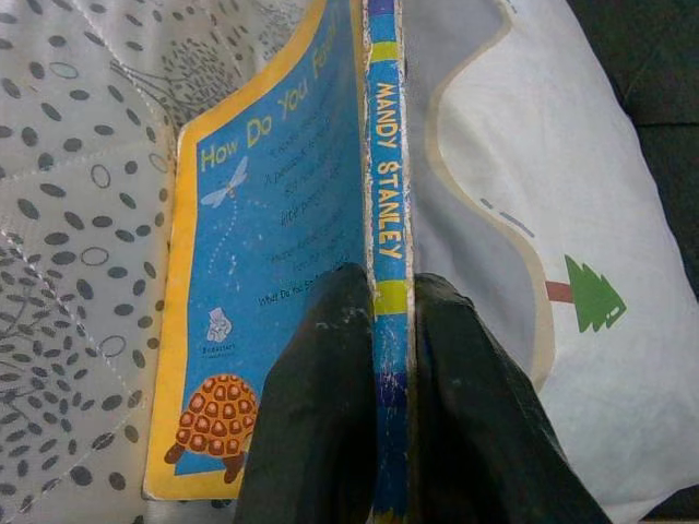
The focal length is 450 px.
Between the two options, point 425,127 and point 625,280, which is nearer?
point 625,280

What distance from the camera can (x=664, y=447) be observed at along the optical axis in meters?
0.237

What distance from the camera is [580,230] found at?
23.7cm

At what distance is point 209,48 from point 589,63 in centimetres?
25.1

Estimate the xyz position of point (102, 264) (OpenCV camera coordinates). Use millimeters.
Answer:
(-99, 1, 173)

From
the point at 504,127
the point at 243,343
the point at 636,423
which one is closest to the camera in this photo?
the point at 243,343

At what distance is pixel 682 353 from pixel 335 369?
0.864 feet

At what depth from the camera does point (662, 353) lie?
0.235m

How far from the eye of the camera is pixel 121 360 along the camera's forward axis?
0.165 meters

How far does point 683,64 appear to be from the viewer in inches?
19.46

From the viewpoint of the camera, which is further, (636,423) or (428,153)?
(428,153)

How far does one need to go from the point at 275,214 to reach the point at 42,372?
95 mm

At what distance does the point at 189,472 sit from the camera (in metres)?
0.170

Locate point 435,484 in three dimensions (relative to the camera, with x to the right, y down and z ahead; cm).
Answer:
(1.2, 3.2, 6.3)

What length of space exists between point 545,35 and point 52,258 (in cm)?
30.3

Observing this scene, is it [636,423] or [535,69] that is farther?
[535,69]

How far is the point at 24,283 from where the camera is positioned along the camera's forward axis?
153 mm

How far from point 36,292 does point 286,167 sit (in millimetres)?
98

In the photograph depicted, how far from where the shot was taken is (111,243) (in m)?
0.179

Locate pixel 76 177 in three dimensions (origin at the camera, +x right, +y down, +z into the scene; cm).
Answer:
(-11.2, -3.4, 17.9)

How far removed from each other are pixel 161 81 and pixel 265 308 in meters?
0.146

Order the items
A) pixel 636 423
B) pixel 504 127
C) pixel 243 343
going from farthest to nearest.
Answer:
pixel 504 127
pixel 636 423
pixel 243 343

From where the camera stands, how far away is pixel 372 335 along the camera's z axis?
0.070 m
